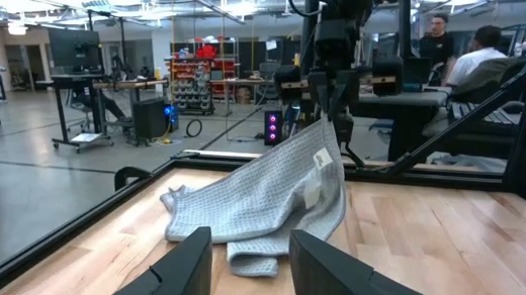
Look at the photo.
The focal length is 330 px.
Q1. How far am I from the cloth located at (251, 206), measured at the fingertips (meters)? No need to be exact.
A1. 0.37 m

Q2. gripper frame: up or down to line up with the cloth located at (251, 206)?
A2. down

